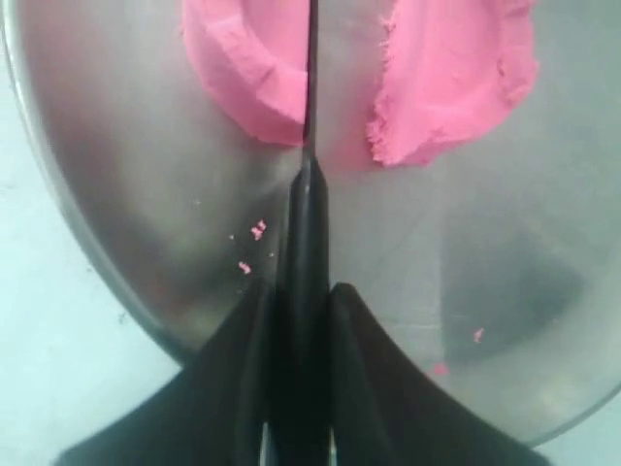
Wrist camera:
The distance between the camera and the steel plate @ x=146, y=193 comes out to 12.3 centimetres.
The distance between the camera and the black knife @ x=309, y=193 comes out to 11.8 centimetres.
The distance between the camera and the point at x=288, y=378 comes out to 10.7 centimetres.
